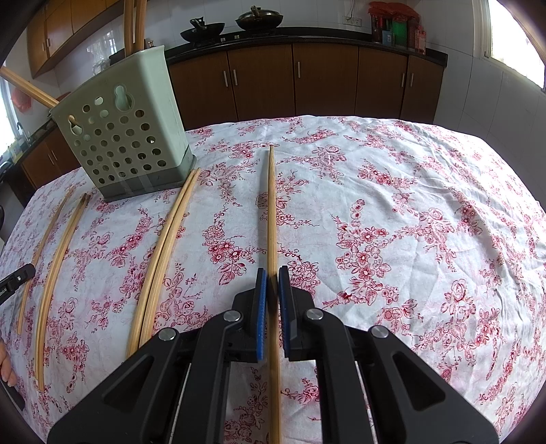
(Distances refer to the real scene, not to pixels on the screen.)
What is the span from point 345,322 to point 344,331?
0.047 metres

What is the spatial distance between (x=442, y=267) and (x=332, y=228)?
95 mm

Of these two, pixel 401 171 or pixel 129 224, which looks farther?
pixel 401 171

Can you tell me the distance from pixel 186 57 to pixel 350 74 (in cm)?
101.0

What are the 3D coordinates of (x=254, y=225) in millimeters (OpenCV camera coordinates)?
(-14, 3, 163)

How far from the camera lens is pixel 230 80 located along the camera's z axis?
1.049m

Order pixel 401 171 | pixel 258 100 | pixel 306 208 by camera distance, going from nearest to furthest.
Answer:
1. pixel 306 208
2. pixel 401 171
3. pixel 258 100

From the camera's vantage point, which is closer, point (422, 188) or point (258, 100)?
point (422, 188)

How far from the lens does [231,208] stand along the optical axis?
6.99 inches

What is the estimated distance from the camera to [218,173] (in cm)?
21.3

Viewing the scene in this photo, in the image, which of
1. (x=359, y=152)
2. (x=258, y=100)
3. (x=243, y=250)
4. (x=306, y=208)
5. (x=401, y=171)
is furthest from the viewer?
(x=258, y=100)

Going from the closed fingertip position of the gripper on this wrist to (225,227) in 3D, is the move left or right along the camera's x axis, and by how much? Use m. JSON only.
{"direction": "left", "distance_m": 0.038}

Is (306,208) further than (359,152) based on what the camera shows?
No

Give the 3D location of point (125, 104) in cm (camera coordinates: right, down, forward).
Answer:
(-12.5, -10.0, 12.6)

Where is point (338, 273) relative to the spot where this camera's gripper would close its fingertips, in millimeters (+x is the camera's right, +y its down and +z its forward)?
(41, -3, 1)

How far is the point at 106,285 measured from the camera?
0.430ft

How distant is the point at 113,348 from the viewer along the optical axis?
9.7 centimetres

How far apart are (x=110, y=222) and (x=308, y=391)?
0.235 m

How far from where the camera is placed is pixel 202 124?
4.126ft

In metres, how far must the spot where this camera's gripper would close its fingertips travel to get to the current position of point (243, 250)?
0.033

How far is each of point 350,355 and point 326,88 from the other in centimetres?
141.5

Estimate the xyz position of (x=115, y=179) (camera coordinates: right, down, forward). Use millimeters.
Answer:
(-177, -48, 185)

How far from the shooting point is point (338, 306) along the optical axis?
0.378 feet

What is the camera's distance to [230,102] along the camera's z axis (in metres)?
1.166

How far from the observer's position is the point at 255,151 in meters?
0.235

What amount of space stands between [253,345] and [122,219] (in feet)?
0.640

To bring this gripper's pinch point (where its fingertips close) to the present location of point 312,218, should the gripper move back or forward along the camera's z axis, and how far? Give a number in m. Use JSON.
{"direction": "forward", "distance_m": 0.034}
